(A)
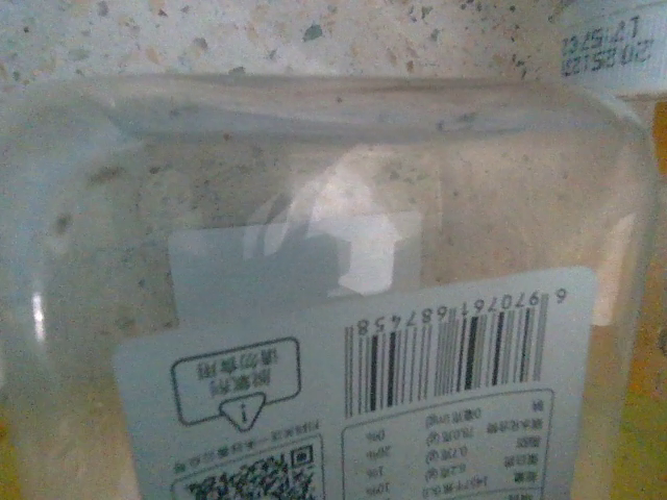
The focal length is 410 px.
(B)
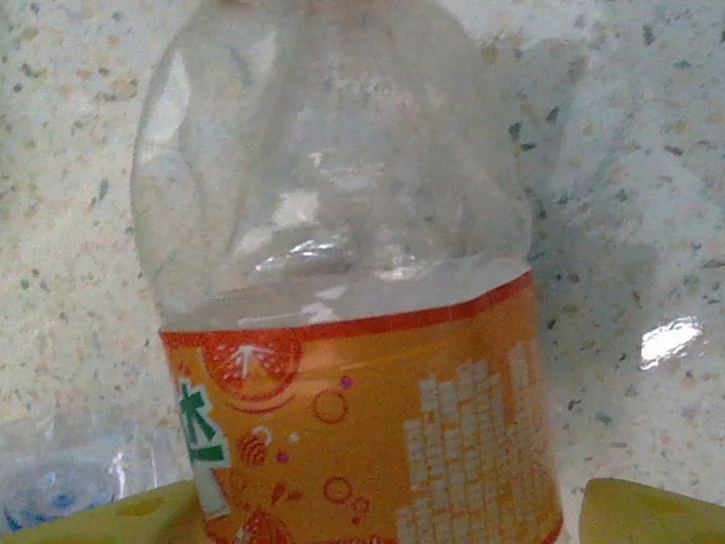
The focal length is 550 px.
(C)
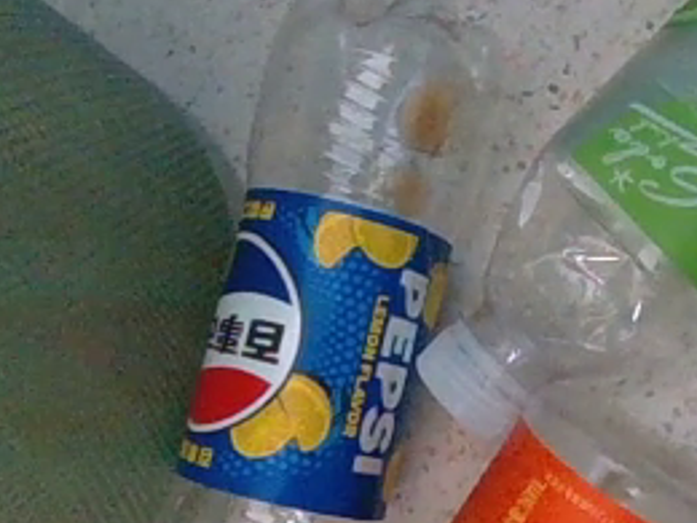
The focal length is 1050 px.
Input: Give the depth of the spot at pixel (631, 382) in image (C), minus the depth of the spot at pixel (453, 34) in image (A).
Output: 18.7 centimetres
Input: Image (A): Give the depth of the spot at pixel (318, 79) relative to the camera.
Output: 9.0 centimetres
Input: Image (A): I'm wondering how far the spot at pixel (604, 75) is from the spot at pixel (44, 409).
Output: 11.5 centimetres
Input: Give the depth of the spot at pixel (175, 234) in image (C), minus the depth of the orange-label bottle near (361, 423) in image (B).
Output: 22.7 centimetres
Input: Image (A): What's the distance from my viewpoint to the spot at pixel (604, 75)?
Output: 6.8 centimetres
